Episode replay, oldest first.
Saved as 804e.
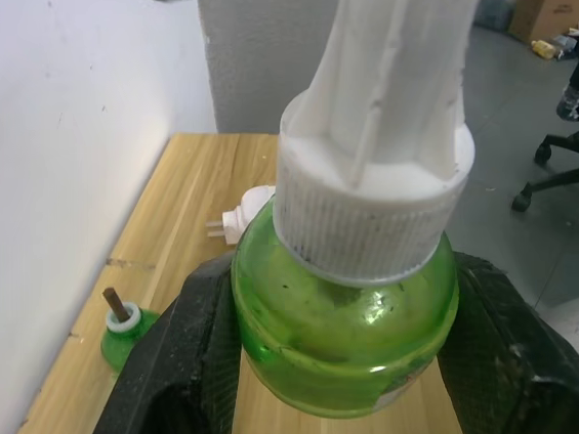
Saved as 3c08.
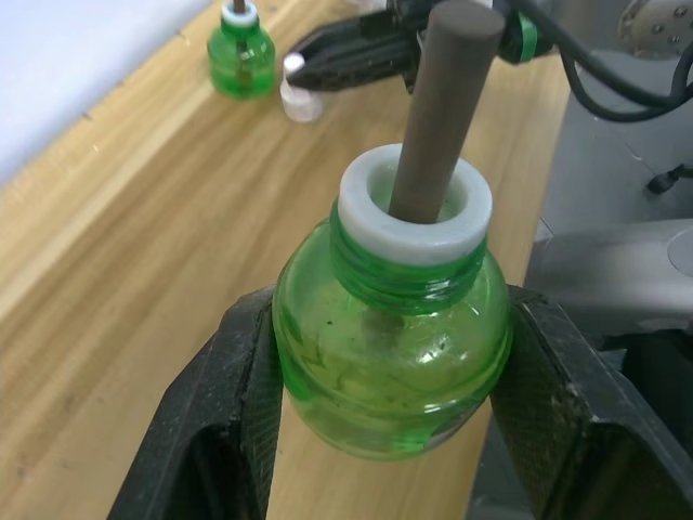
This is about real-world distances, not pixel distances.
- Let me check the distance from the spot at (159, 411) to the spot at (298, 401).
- 1.0 inches
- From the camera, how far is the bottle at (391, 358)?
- 2.6 inches
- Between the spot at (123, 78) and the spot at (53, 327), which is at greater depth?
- the spot at (123, 78)
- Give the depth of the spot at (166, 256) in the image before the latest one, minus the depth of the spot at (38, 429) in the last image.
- 6.8 inches
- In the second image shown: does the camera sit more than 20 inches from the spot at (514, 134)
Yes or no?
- no
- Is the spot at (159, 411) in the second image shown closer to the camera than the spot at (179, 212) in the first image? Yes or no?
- yes
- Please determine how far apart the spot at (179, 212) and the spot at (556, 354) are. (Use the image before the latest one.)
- 14.6 inches
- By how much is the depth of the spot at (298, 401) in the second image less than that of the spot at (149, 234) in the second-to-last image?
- 11.6 inches
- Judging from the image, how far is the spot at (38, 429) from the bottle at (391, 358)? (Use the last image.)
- 7.5 inches
